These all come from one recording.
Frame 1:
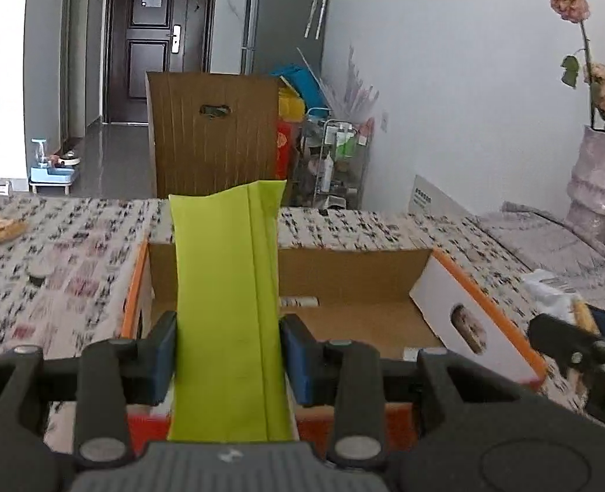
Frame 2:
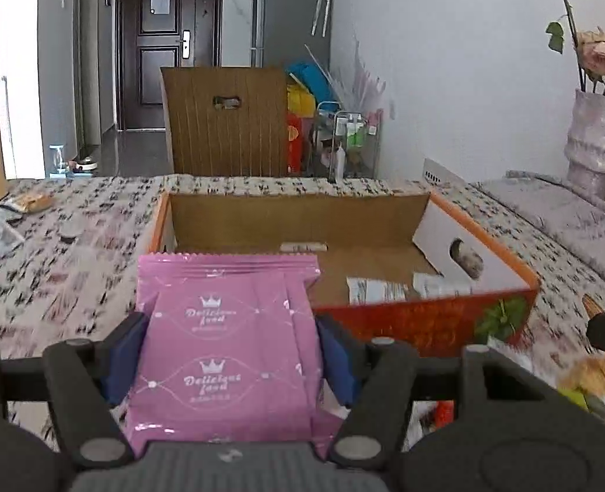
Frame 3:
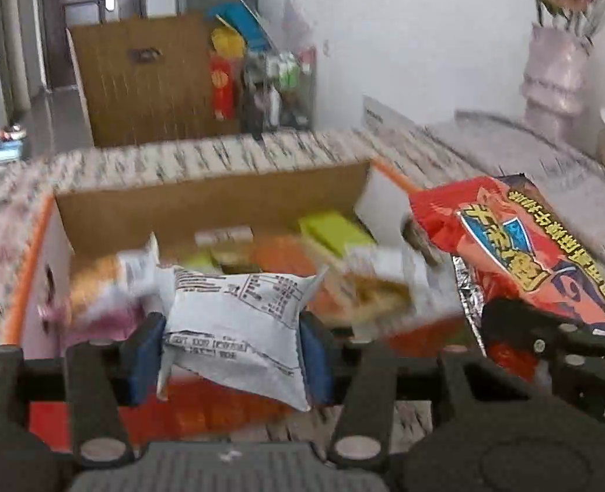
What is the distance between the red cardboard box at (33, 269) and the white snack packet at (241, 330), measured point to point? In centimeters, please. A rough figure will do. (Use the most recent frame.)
About 20 centimeters, straight-line.
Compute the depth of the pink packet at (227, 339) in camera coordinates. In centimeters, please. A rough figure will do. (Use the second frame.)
I'd say 13 centimeters.
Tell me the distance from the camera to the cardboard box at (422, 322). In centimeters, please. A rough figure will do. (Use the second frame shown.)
The cardboard box at (422, 322) sits about 32 centimeters away.
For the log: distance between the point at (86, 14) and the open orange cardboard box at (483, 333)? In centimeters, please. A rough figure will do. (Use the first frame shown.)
The distance is about 409 centimeters.
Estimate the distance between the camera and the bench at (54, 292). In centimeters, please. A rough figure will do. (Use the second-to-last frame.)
It's roughly 38 centimeters from the lens.
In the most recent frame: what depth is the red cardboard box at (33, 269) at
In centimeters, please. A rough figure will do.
I'd estimate 26 centimeters.
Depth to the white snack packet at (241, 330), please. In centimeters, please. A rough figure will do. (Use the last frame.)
14 centimeters or so.
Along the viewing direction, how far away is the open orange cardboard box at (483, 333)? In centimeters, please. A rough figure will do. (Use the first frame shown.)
Estimated at 40 centimeters.
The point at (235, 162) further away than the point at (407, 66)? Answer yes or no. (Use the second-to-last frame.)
No
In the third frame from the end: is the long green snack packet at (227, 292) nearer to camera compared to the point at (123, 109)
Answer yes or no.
Yes
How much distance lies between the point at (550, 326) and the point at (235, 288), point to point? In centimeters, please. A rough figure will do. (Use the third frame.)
I get 12 centimeters.
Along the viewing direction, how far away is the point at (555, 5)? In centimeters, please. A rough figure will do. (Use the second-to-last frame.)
Around 90 centimeters.
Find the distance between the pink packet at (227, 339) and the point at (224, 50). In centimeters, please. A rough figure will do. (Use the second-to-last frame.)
roughly 483 centimeters
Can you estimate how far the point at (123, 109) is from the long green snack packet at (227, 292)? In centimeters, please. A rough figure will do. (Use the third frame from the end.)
roughly 477 centimeters
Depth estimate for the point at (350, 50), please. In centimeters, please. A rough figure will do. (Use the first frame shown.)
The camera is 241 centimeters from the point at (350, 50).
